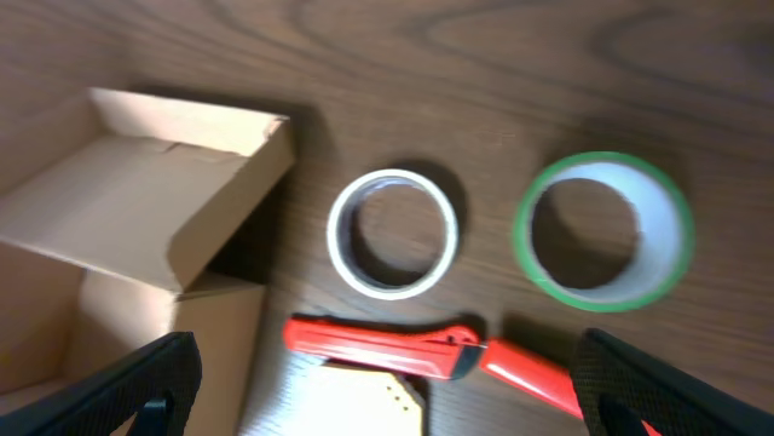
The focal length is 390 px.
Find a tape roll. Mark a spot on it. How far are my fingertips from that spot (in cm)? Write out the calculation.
Where the fingertips would meet: pixel (382, 360), depth ≈ 9.5 cm
Tape roll: pixel (657, 267), depth ≈ 23.1 cm
Forward = object depth - fingertip depth = 23.1 - 9.5 = 13.6 cm
Right of the fingertips ≈ 16.3 cm
Down from the fingertips ≈ -0.5 cm
Distance = √(forward² + right² + down²) = √(13.6² + 16.3² + (-0.5)²) = 21.2 cm
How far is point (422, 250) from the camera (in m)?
0.290
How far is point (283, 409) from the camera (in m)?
0.307
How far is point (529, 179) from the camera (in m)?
0.275
